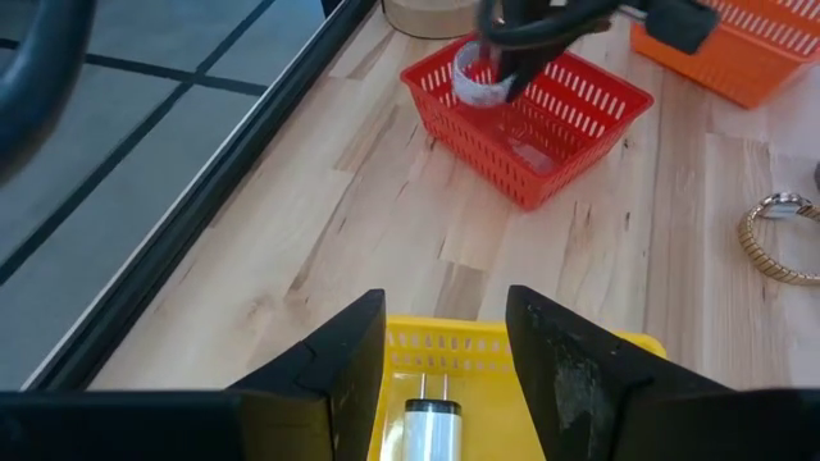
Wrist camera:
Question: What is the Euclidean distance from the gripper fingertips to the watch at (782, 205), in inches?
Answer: 11.9 inches

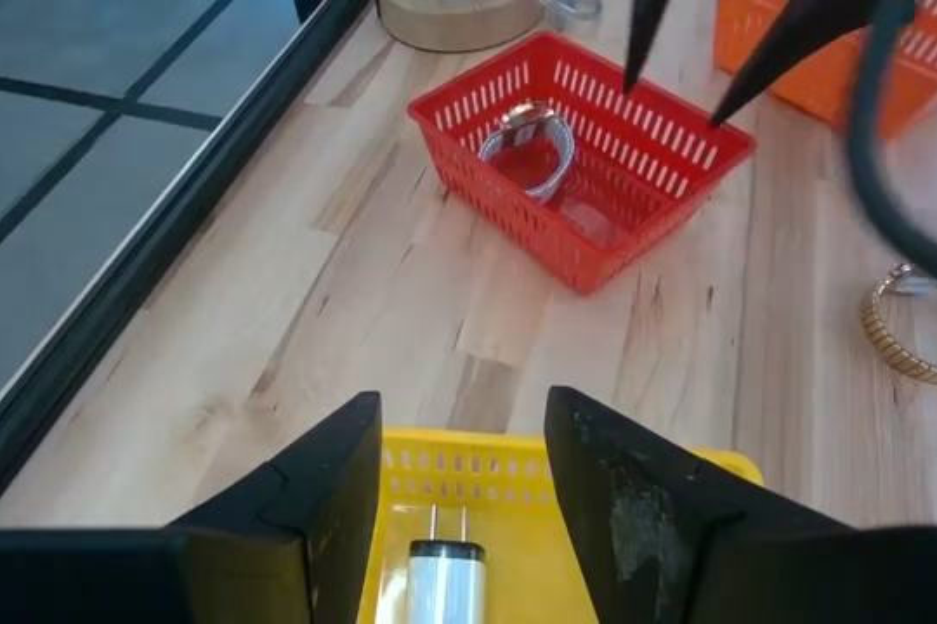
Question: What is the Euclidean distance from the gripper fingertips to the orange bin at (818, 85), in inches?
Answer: 14.2 inches

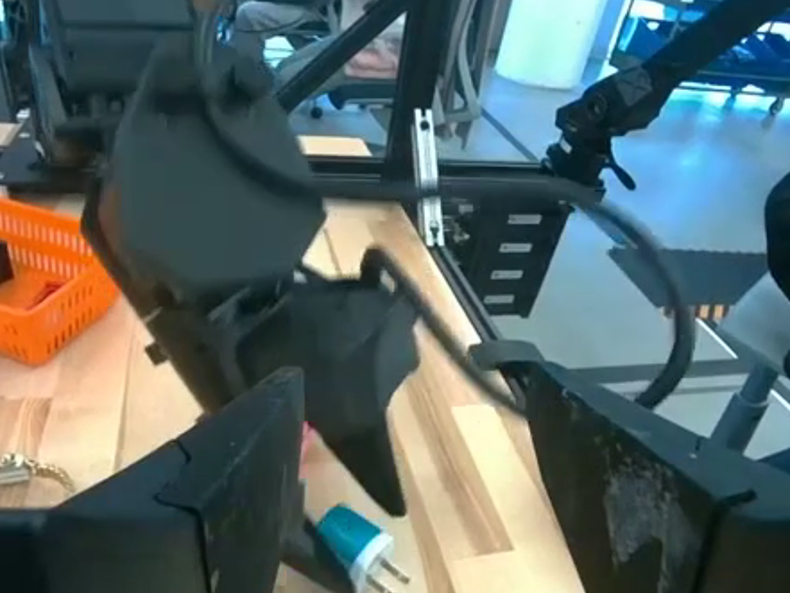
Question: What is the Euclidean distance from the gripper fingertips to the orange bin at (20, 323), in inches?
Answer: 13.5 inches

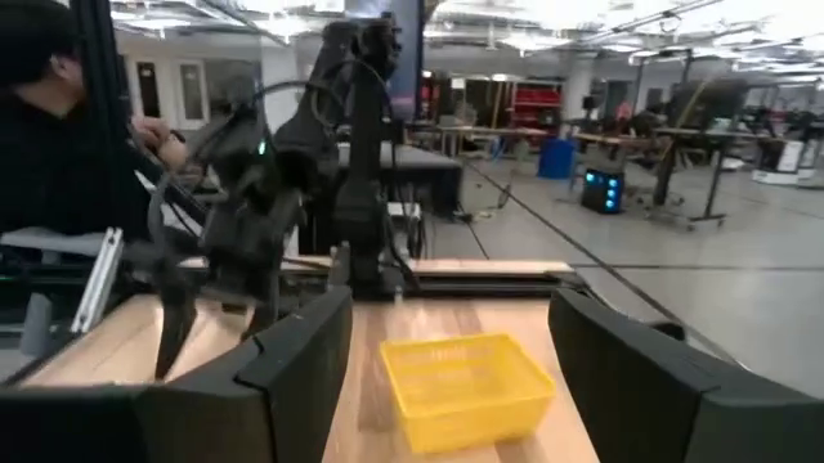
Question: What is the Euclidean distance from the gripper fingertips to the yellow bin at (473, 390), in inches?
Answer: 15.9 inches

